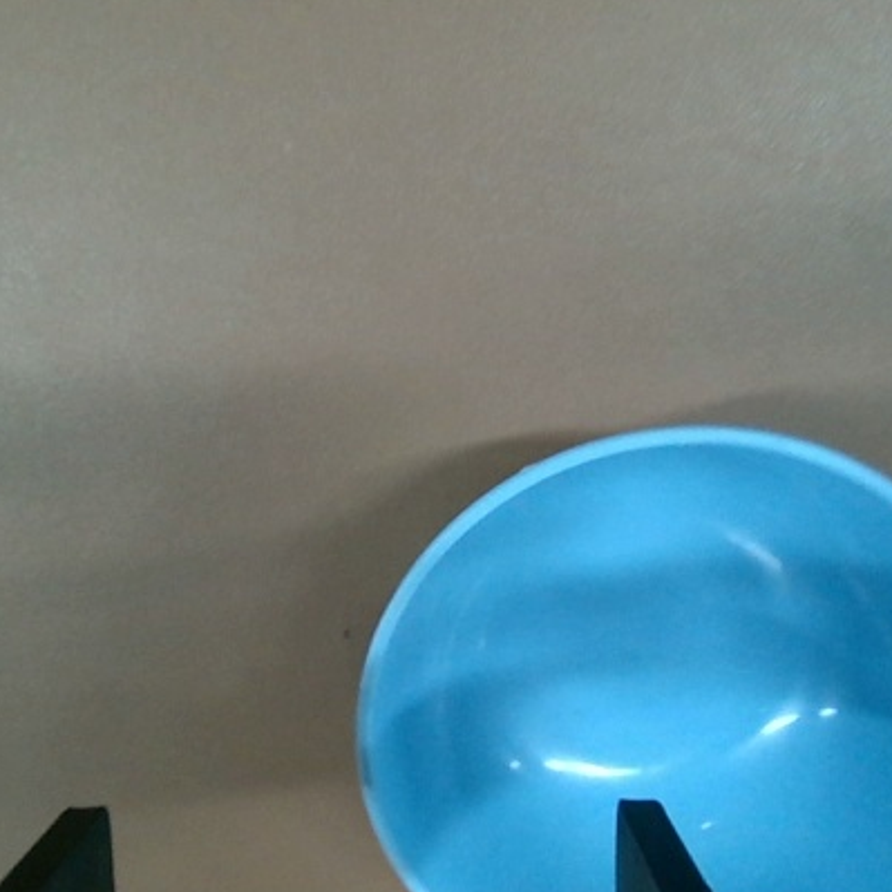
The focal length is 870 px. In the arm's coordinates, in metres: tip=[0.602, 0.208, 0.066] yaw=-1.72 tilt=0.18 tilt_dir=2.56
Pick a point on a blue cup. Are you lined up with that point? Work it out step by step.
Blue cup: at (720, 624)
Going straight down, the gripper lands at: (381, 765)
Gap right in the picture ≈ 0.081 m
Gap up in the picture ≈ 0.014 m
Picture right, in the arm's axes = (cos(yaw), sin(yaw)) = (cos(-1.72), sin(-1.72)) = (-0.149, -0.989)
Picture up, in the arm's axes = (-sin(yaw), cos(yaw)) = (0.989, -0.149)
Move = gap right × picture right + gap up × picture up = 0.081 × (-0.149, -0.989) + 0.014 × (0.989, -0.149) = (0.002, -0.082) m
New position = tip + move = (0.602, 0.208) + (0.002, -0.082) = (0.604, 0.126) m
Distance to move = √(0.002² + (-0.082)²) = 0.082 m
Lined up (within 0.02 m)? 0.082 ≥ 0.02, so no
